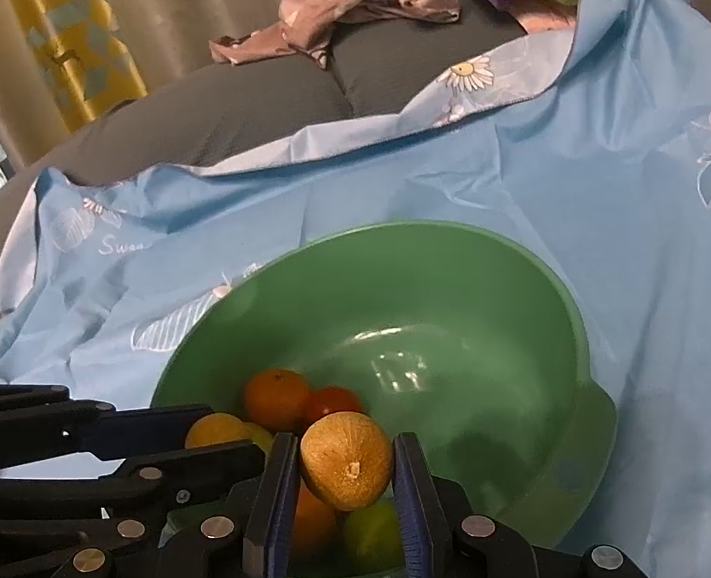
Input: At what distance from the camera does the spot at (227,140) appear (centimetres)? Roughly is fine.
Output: The depth is 56 cm.
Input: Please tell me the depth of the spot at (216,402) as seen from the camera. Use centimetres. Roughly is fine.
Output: 23 cm from the camera.
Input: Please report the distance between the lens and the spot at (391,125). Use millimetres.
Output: The spot at (391,125) sits about 501 mm away.
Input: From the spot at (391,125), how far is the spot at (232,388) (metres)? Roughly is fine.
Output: Roughly 0.38 m in a straight line.
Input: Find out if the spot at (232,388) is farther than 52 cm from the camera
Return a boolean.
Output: false
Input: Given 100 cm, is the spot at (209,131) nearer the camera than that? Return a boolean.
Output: true
